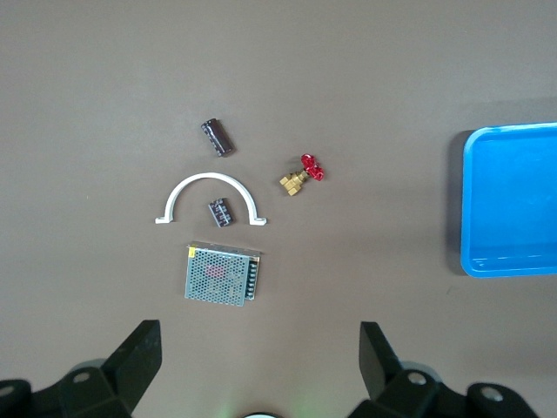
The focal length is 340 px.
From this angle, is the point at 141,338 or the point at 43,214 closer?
the point at 141,338

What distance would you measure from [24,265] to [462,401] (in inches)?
31.15

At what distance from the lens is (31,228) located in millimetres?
644

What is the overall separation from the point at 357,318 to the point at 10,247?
27.20 inches

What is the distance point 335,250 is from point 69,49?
59.2cm

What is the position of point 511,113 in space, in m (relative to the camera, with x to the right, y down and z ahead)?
(0.397, -0.171, 0.577)

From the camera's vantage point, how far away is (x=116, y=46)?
0.579 metres

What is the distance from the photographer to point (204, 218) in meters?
0.629

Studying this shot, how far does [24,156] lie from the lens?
0.619 metres

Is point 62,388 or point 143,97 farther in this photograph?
point 143,97

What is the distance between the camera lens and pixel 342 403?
0.690 m

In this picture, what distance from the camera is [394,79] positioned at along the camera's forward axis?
57.3cm

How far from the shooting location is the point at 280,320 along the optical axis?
662mm

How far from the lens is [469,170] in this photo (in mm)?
562

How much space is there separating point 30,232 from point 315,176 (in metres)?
0.557

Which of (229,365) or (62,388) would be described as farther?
(229,365)

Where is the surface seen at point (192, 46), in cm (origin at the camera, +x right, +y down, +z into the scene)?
(-15.2, -28.4, 57.5)
